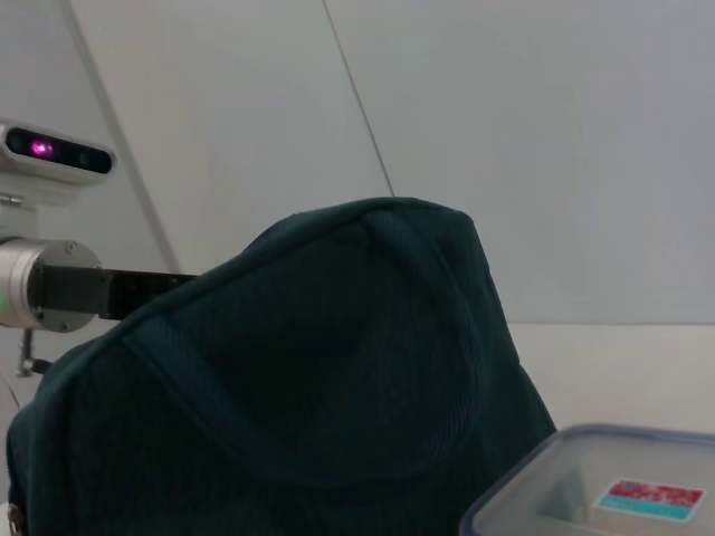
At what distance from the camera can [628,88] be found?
51.4 centimetres

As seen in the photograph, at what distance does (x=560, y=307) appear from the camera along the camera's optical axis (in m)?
0.649

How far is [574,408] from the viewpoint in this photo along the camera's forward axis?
0.527 metres

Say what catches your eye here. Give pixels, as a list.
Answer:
- bag [303,381]

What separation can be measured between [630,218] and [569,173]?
0.063m

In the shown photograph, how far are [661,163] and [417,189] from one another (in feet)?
0.878

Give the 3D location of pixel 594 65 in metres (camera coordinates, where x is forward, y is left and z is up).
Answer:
(0.525, -0.177, 0.158)

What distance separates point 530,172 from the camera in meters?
0.610

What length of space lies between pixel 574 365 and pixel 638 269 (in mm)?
97

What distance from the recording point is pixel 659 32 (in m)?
0.480

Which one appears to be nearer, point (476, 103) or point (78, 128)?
point (476, 103)

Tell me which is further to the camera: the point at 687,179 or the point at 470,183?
the point at 470,183

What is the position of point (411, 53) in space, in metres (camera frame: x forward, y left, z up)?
(0.653, -0.045, 0.210)

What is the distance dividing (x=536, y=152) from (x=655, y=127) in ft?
0.353

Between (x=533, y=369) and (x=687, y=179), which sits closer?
(x=687, y=179)

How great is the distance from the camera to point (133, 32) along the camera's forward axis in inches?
43.21

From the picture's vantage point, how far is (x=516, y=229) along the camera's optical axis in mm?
647

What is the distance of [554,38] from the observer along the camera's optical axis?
21.26 inches
